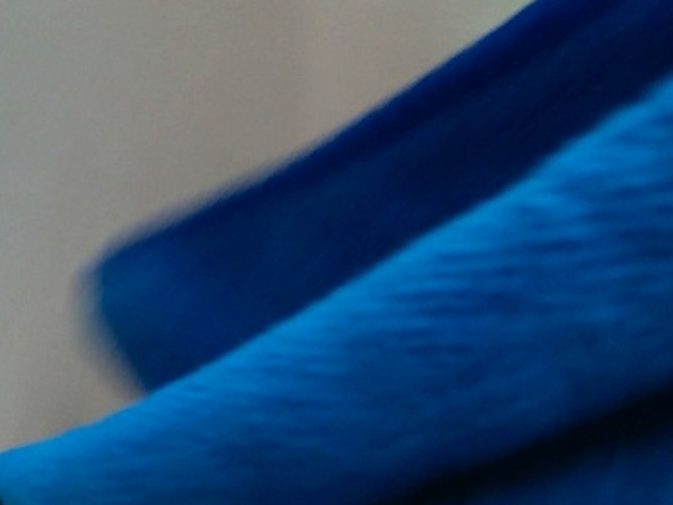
Depth check: is the point at (x=187, y=337) in front of the point at (x=288, y=467) from the camera's point of view?

No

At what distance from the camera does the point at (x=151, y=458) appear?

12.9 centimeters

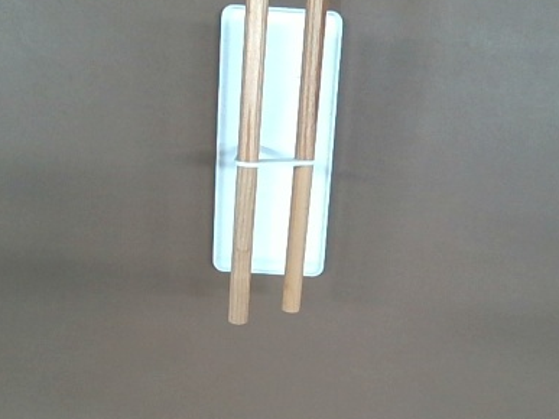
Depth check: is the point at (x=72, y=13) in front of the point at (x=390, y=409) from the camera's point of view?

Yes

At what distance from the camera does the point at (x=311, y=395) appear?

56.4 centimeters

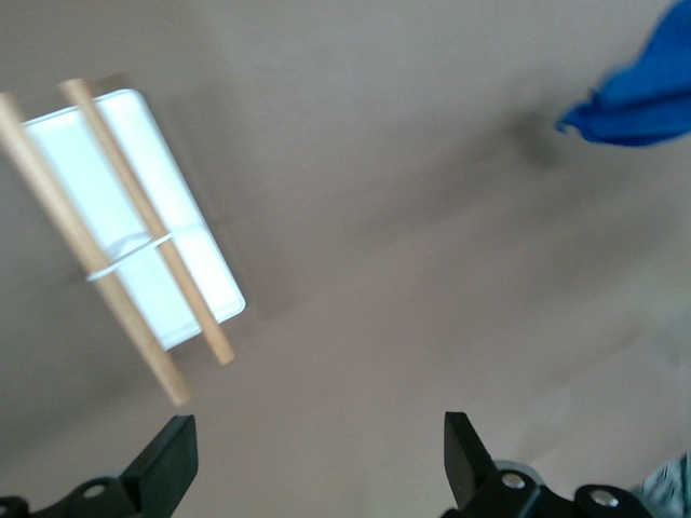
Depth check: is the point at (x=10, y=246) in front of the point at (x=395, y=159) from the camera's point of view?

Yes

At what distance from the camera does the point at (x=85, y=39) appear?

35.8 centimeters

